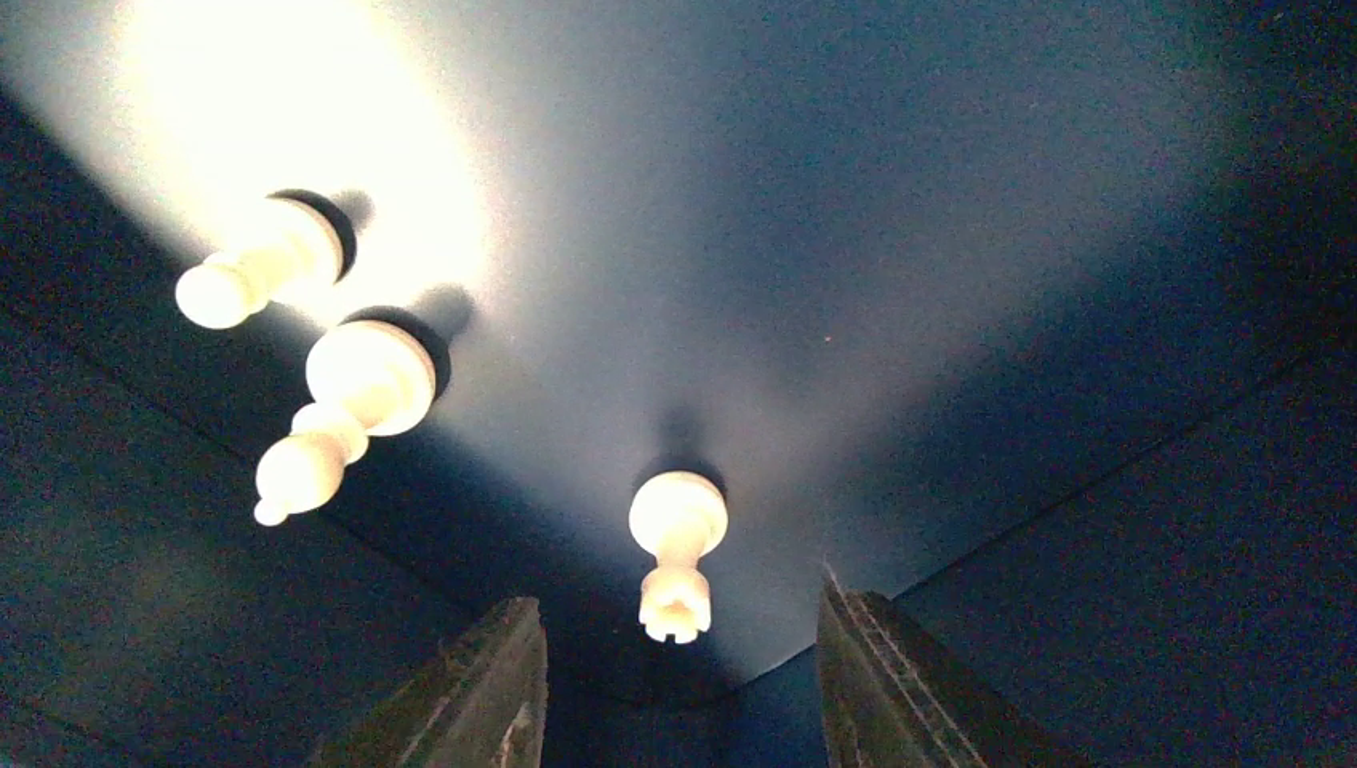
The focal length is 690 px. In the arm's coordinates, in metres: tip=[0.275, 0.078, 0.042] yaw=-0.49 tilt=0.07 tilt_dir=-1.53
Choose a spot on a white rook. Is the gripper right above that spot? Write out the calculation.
White rook: pixel (679, 552)
Going straight down, the gripper lands at: (691, 525)
Gap right in the image ≈ -0.003 m
Gap up in the image ≈ -0.004 m
Image right, in the arm's axes = (cos(yaw), sin(yaw)) = (cos(-0.49), sin(-0.49)) = (0.882, -0.471)
Image up, in the arm's axes = (-sin(yaw), cos(yaw)) = (0.471, 0.882)
Move = gap right · image right + gap up · image up = -0.003 · (0.882, -0.471) + (-0.004) · (0.471, 0.882) = (-0.005, -0.002) m
New position = tip + move = (0.275, 0.078) + (-0.005, -0.002) = (0.270, 0.076) m
Length of the move = √((-0.005)² + (-0.002)²) = 0.005 m
Lined up (within 0.02 m)? 0.005 < 0.02, so yes
